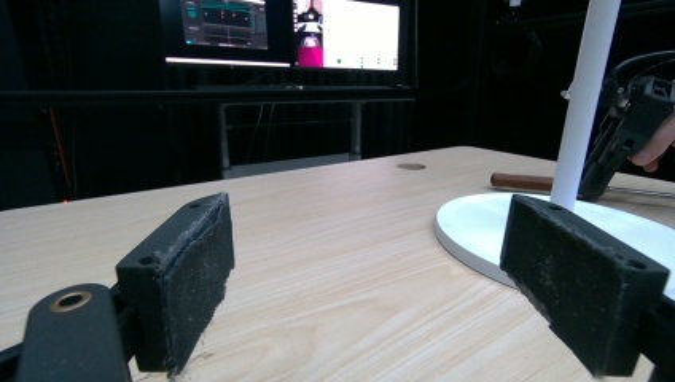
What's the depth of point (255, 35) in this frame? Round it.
105 centimeters.
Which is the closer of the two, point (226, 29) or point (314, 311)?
Point (314, 311).
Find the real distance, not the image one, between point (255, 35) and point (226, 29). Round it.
8 centimeters.
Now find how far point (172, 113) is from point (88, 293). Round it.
159 centimeters.
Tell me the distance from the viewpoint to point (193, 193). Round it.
44 centimeters.
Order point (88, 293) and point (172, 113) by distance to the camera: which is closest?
Point (88, 293).
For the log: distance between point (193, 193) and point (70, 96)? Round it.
65 centimeters.
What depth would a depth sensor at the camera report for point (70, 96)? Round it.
83 centimeters.
